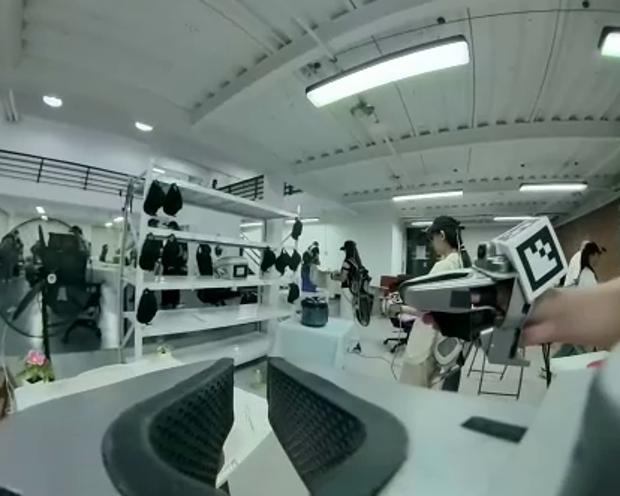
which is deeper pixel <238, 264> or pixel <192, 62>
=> pixel <238, 264>
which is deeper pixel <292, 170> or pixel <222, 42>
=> pixel <292, 170>
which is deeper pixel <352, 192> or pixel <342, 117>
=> pixel <352, 192>
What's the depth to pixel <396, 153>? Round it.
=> I'd estimate 3.0 m.
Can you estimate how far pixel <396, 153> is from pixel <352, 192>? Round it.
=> About 2.3 m.
